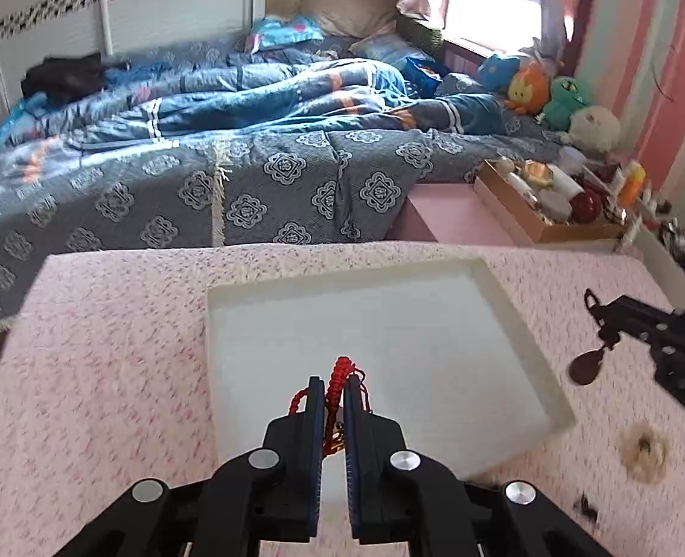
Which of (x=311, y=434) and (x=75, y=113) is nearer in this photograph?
(x=311, y=434)

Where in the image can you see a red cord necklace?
(340,376)

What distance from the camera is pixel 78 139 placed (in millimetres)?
1056

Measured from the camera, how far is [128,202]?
629mm

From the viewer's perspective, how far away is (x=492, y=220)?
2.389ft

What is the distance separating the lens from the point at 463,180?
0.807 meters

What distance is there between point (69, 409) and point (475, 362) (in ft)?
1.404

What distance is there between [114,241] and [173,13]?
2.053m

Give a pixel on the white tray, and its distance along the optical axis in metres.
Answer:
(513, 334), 0.397 metres

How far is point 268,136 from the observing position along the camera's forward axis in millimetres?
769

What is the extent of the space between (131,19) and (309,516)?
2732 millimetres

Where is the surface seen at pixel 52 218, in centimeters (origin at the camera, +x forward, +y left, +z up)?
(58.1, 58.3, 13.0)

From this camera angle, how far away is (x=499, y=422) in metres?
0.327

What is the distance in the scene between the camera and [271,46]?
5.961 ft

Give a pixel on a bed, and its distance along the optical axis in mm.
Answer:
[242,171], 676 mm

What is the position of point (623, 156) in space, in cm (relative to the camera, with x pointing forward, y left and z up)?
(87.0, -87.1, 39.1)

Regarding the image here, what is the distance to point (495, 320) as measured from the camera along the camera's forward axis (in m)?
0.417

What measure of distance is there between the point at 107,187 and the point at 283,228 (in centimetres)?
38.0

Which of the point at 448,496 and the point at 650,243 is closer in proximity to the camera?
the point at 448,496
